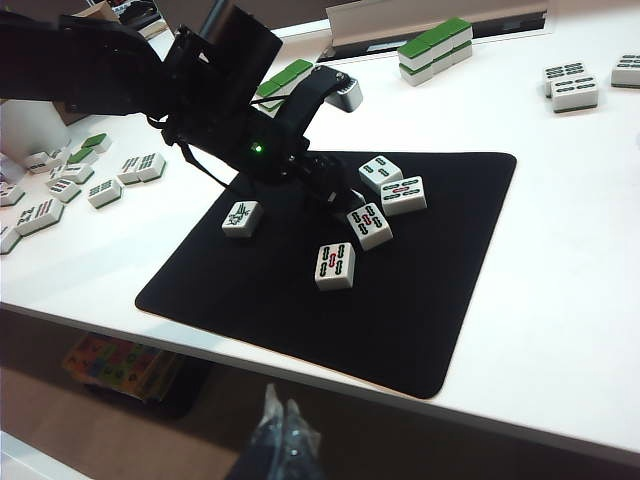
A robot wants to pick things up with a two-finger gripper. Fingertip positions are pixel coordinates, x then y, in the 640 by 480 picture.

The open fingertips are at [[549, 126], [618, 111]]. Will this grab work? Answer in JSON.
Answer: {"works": false, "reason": "misses"}

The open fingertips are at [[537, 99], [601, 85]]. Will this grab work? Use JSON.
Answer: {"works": true}

